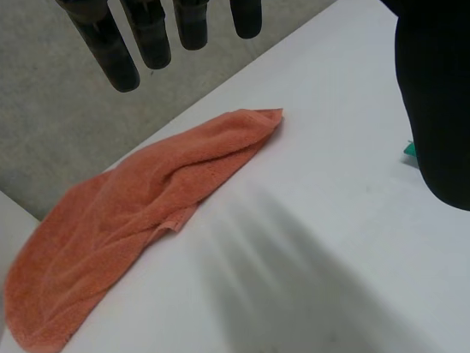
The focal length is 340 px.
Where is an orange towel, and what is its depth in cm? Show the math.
Location: (129, 216)
Edges: (8, 327), (218, 115)
Apparent span = sqrt((218 - 8)**2 + (327 - 115)**2) = 298 px
Physical span ~ 33.7 cm
Distance from the camera = focal length * physical span / apparent span = 340 * 33.7 / 298 = 38.4 cm
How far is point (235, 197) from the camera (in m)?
0.364
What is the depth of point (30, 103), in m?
0.600
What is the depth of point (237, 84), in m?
0.672
